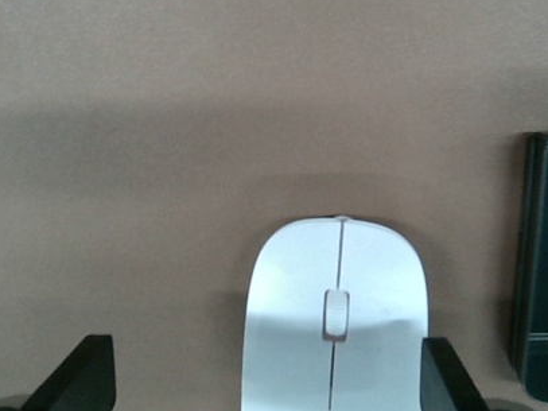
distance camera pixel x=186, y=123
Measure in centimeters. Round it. That's 17 centimeters.
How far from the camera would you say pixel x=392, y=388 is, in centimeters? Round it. That's 16 centimeters.
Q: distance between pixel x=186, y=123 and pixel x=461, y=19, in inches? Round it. About 4 inches apart.
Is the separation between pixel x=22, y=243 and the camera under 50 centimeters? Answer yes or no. Yes
